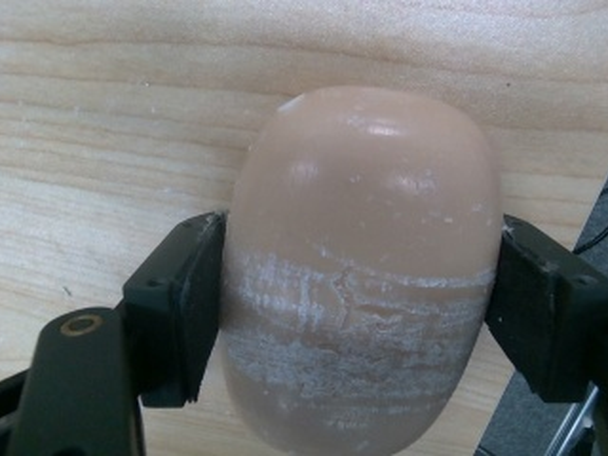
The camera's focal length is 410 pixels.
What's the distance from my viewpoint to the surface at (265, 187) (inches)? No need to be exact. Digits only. 3
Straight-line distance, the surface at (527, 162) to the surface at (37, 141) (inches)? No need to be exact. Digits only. 5
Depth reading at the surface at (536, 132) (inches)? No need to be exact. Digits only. 4
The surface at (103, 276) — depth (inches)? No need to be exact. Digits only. 4
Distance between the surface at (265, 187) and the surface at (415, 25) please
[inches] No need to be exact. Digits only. 2
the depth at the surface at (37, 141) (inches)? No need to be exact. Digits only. 4
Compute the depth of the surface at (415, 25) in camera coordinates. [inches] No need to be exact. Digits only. 3
